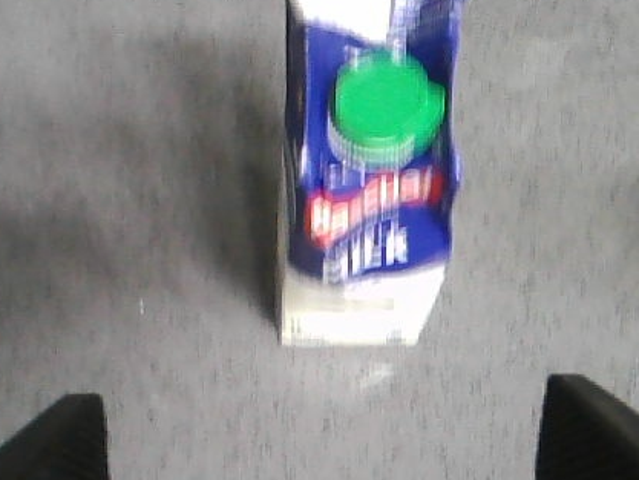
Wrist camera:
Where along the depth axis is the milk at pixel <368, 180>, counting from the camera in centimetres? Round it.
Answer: The milk at pixel <368, 180> sits 26 cm from the camera.
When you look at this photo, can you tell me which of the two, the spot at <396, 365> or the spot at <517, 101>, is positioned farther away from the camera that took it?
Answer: Seen from the camera, of the spot at <396, 365> and the spot at <517, 101> the further one is the spot at <517, 101>.
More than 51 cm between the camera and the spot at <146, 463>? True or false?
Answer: False
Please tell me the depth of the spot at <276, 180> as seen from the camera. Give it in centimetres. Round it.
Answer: Relative to the camera, the spot at <276, 180> sits at a depth of 46 cm.
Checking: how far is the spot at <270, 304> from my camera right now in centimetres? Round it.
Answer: Seen from the camera, the spot at <270, 304> lies at a depth of 42 cm.
